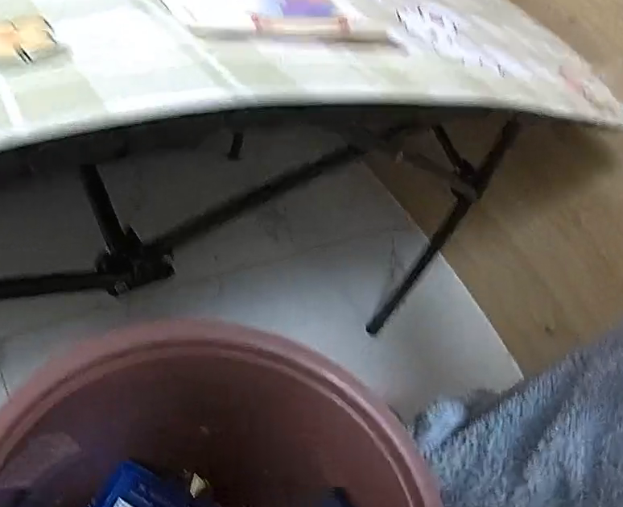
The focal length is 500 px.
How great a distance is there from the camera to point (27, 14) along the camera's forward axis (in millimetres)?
148

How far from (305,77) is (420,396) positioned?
25.06 inches

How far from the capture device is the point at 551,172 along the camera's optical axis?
0.725 metres

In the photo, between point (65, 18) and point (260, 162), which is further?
point (260, 162)

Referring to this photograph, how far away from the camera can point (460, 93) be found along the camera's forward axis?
0.215 m

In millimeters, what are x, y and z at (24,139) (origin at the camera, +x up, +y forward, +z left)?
(31, 104, 66)

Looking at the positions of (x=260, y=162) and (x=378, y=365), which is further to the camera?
(x=260, y=162)

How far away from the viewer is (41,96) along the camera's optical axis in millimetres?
116

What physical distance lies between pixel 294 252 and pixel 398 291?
0.631ft

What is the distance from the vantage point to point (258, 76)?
15.4 centimetres

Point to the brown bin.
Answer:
(406,450)

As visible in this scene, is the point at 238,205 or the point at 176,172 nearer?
the point at 238,205

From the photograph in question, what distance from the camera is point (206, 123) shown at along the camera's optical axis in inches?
5.41

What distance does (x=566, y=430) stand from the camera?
264 mm

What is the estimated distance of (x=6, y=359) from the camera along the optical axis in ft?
1.710

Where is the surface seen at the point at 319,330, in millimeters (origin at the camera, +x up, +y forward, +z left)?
(-111, 724, -13)

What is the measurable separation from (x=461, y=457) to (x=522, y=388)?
0.228 ft

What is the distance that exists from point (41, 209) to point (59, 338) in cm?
24.2
